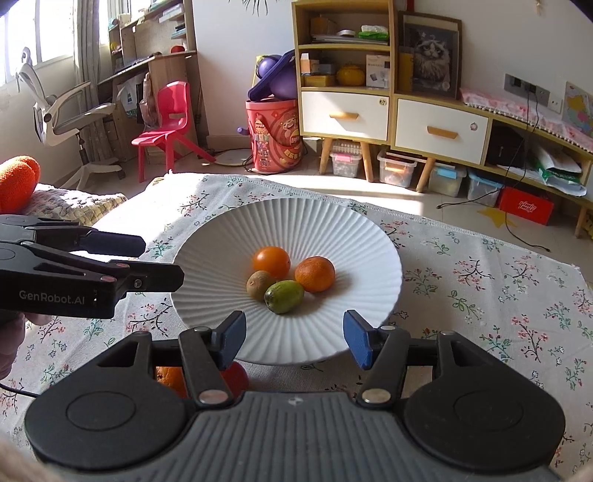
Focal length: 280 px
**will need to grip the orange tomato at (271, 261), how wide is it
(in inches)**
Roughly 1.4 in.

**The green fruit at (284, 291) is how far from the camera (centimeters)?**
It's 23.2 cm away.

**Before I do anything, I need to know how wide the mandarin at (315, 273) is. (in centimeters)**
The mandarin at (315, 273): about 3.4 cm.

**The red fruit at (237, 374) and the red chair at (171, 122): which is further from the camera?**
The red chair is deeper.

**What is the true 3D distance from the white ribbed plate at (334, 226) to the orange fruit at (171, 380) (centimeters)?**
About 22.2 cm apart.

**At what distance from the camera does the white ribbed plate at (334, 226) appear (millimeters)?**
That's 300 mm.

